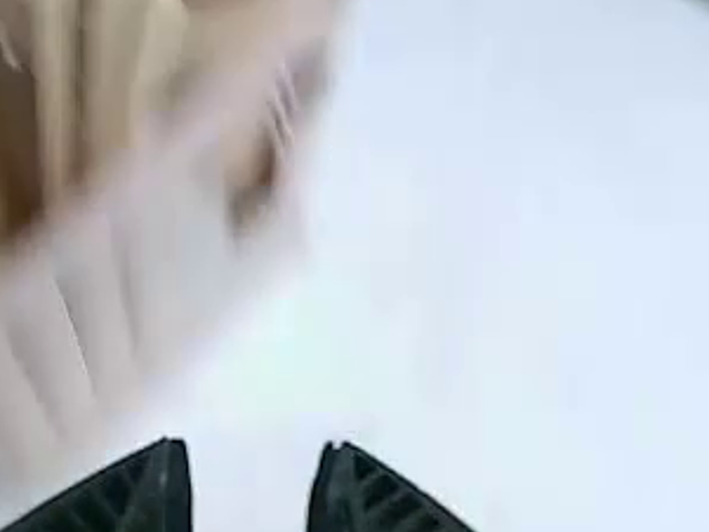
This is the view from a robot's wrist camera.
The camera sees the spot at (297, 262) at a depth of 366 millimetres.
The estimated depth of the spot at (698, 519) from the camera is 344 millimetres.
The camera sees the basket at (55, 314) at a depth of 236 millimetres.
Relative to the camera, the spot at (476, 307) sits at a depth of 366 millimetres.
